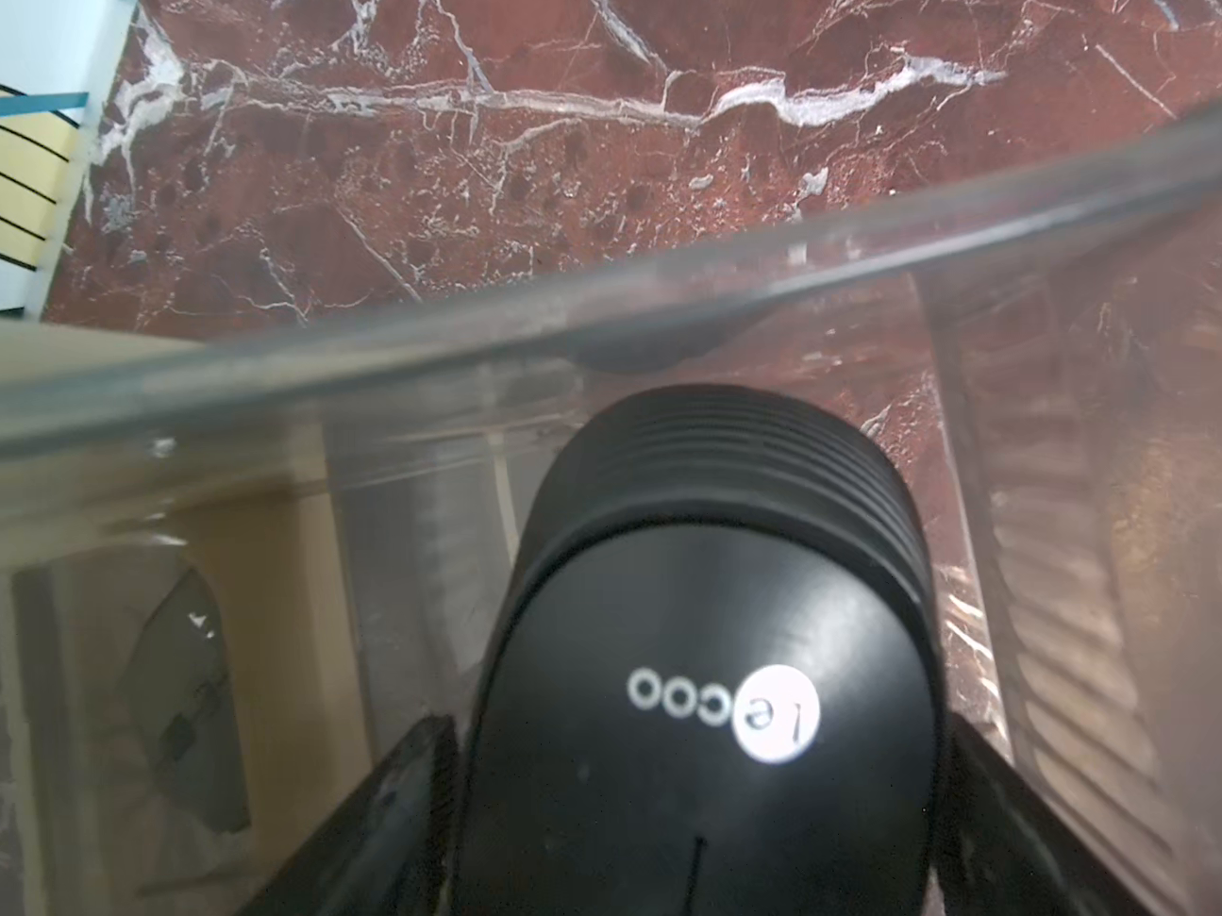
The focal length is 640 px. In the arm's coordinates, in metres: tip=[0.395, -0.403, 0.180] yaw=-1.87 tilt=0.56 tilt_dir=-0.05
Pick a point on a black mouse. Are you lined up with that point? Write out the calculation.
Black mouse: pixel (713, 566)
Spot straight below the gripper: (687, 740)
Gap right in the picture ≈ 0.006 m
Gap up in the picture ≈ 0.028 m
Picture right, in the arm's axes = (cos(yaw), sin(yaw)) = (cos(-1.87), sin(-1.87)) = (-0.295, -0.956)
Picture up, in the arm's axes = (-sin(yaw), cos(yaw)) = (0.956, -0.295)
Move = gap right × picture right + gap up × picture up = 0.006 × (-0.295, -0.956) + 0.028 × (0.956, -0.295) = (0.025, -0.014) m
Target = tip + move = (0.395, -0.403) + (0.025, -0.014) = (0.420, -0.417) m
Length of the move = √(0.025² + (-0.014)²) = 0.029 m
Lined up (within 0.02 m)? 0.029 ≥ 0.02, so no
